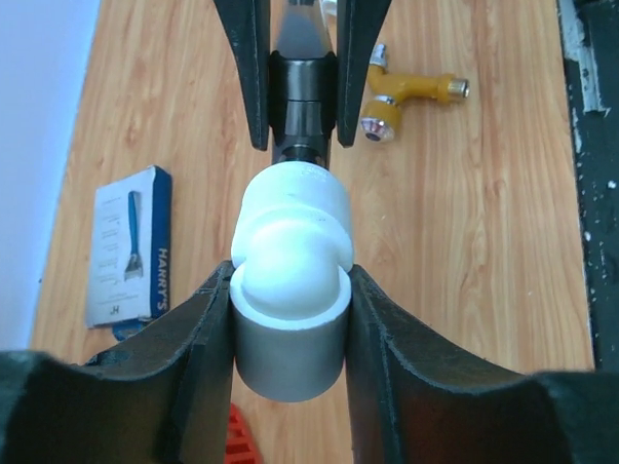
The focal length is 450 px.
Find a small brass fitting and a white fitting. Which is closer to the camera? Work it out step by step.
Small brass fitting: pixel (443, 88), depth ≈ 40.5 cm
White fitting: pixel (293, 253), depth ≈ 11.3 cm
Comparison: 11.3 < 40.5
Answer: white fitting
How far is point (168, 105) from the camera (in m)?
0.633
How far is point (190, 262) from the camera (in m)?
0.536
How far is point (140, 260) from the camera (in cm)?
53.3
